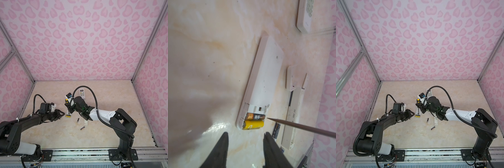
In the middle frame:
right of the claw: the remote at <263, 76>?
yes

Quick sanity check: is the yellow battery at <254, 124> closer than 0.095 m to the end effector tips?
yes

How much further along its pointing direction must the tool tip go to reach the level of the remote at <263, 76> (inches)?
Depth-wise, along the approach, the remote at <263, 76> lies in front of the fingers by 2.3 in.

